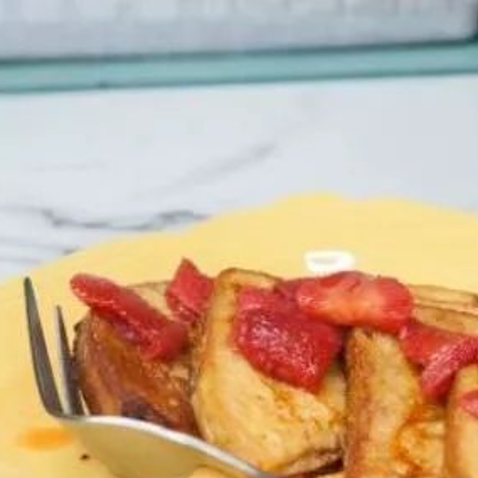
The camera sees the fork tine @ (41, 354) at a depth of 78.7 cm.
